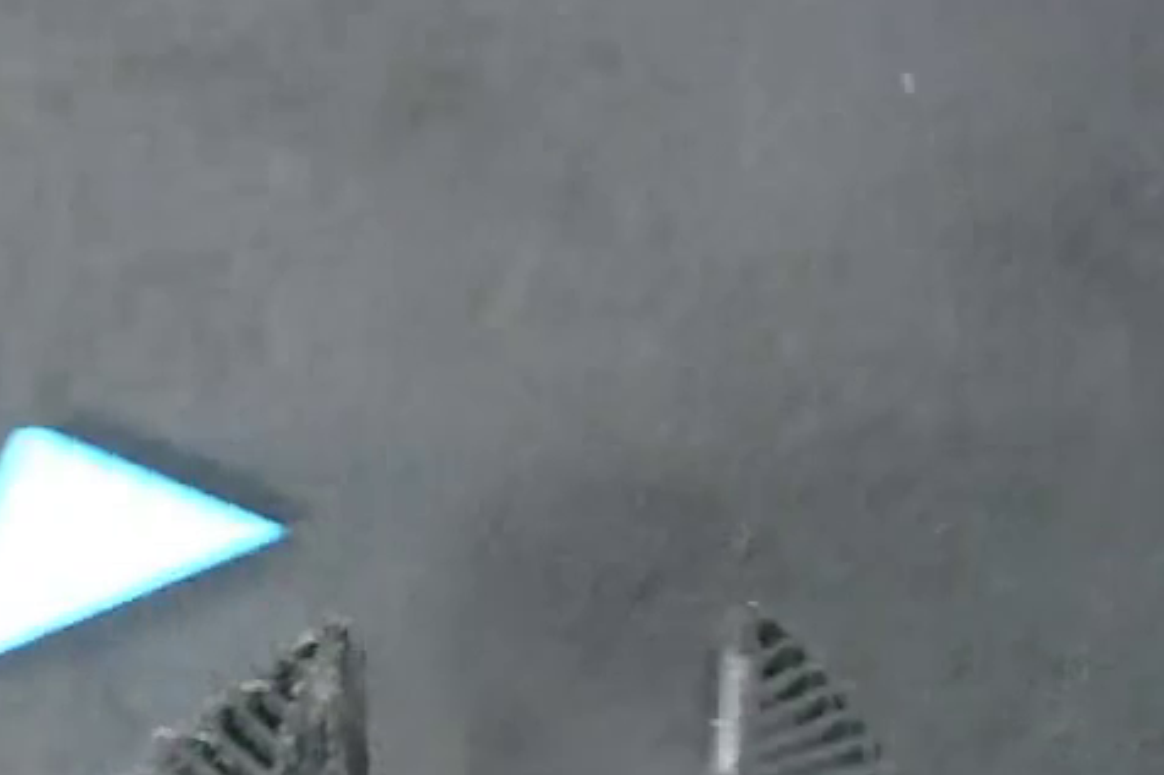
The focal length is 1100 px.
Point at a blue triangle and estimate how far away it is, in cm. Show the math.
Pixel: (86, 546)
Edge pixels: (31, 430), (106, 610)
Size in the image = √((106 - 31)² + (610 - 430)²) = 195 px
True size ≈ 2.4 cm
Depth = focal length × true size / size in the image = 1100 × 2.4 / 195 = 13.5 cm
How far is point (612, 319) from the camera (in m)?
0.14
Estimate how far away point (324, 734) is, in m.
0.12
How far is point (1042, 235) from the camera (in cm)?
14.5
